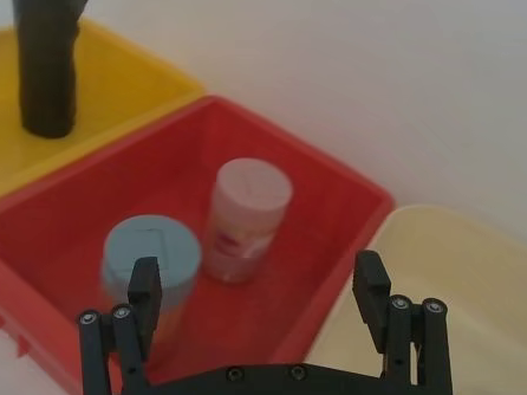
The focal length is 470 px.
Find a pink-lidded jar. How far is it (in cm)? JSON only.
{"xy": [252, 195], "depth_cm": 32.2}
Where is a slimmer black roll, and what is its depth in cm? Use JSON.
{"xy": [44, 2], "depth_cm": 34.5}
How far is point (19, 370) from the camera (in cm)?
27.5
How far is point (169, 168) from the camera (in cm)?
41.9
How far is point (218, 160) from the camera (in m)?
0.446
